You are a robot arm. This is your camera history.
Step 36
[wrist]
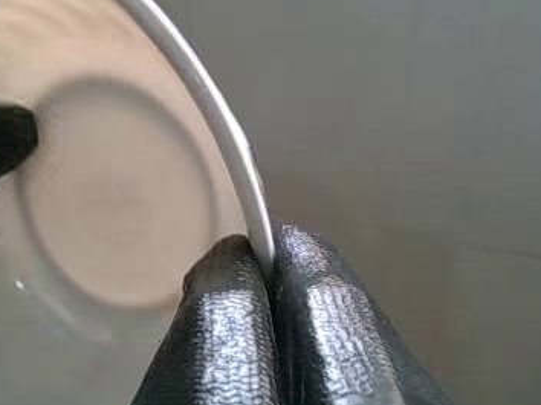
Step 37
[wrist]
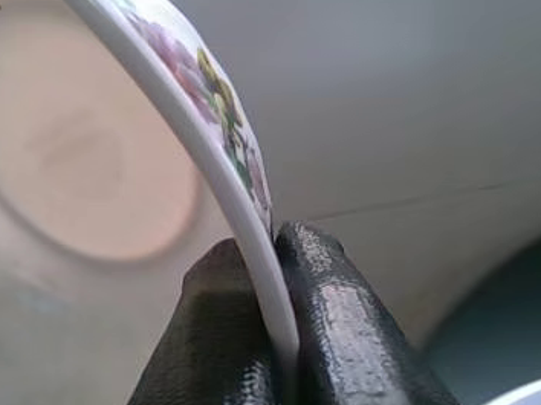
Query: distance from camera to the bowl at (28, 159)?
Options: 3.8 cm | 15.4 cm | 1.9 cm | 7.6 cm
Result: 15.4 cm
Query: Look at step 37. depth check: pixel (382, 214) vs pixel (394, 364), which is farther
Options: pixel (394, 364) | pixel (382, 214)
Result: pixel (382, 214)
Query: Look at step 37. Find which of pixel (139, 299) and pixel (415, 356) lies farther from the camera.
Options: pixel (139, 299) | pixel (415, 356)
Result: pixel (139, 299)
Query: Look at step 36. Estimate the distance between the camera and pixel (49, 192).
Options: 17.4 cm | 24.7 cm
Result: 17.4 cm
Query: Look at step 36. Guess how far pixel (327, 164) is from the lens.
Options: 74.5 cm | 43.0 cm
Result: 43.0 cm
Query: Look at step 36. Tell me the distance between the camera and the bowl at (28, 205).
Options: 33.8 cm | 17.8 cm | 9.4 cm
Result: 17.8 cm
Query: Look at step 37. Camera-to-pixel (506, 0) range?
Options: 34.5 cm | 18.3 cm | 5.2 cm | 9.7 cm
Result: 34.5 cm
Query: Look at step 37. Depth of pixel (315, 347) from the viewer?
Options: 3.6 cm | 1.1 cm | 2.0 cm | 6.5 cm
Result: 6.5 cm
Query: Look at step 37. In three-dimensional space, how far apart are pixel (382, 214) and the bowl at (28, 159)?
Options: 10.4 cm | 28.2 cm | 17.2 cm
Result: 28.2 cm
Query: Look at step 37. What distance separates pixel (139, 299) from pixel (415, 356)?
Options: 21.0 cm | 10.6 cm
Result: 10.6 cm
